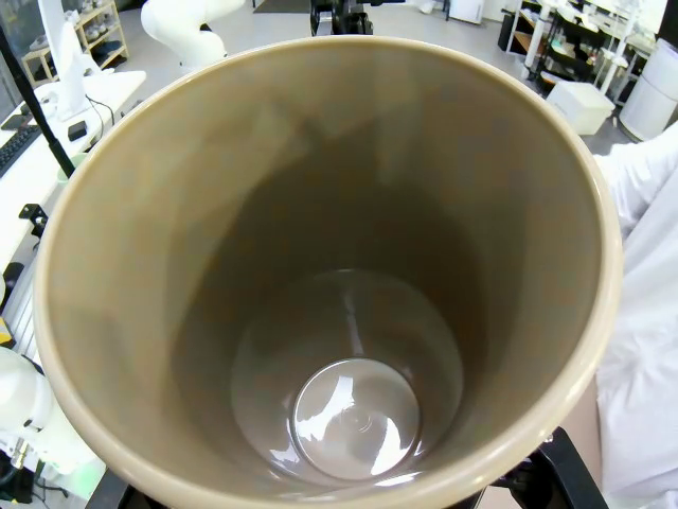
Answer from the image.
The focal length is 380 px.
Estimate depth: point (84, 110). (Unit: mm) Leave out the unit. 907
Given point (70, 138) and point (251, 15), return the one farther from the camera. point (251, 15)
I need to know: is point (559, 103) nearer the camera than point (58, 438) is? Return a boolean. False
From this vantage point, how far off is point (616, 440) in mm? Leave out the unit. 370
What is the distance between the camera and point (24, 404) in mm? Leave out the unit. 341
